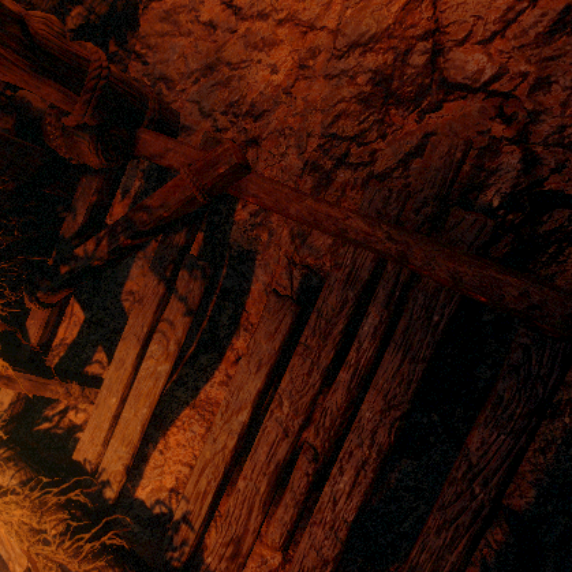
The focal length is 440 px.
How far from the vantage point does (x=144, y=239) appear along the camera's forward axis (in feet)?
9.21

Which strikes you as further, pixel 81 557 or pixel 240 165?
pixel 81 557

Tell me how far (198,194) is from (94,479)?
7.12 ft

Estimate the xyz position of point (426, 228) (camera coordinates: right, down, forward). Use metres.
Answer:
(0.77, -0.32, 2.43)

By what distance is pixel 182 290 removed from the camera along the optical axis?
304 centimetres

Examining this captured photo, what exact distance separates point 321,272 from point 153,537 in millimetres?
2246

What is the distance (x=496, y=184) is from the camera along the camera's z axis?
8.36ft

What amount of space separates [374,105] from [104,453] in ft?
10.3

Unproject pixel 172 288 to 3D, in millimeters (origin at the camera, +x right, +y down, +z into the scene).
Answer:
(-820, 16, 3127)

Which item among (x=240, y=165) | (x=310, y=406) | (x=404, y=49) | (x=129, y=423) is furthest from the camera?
(x=129, y=423)

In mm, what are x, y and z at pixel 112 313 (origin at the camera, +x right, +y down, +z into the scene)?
(-1540, 238, 3836)

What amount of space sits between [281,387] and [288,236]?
3.29 feet

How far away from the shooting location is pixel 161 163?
9.41 ft

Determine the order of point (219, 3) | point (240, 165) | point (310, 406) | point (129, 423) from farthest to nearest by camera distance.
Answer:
1. point (219, 3)
2. point (129, 423)
3. point (310, 406)
4. point (240, 165)

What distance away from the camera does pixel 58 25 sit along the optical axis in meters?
2.36

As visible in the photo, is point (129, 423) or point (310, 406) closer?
point (310, 406)

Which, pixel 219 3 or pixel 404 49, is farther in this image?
pixel 219 3

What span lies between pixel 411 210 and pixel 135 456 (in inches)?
98.6

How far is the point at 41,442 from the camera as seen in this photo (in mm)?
3562

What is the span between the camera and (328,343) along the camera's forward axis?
8.52ft

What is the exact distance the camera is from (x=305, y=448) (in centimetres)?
261

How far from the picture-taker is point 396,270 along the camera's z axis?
2474mm

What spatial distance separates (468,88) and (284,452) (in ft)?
8.08
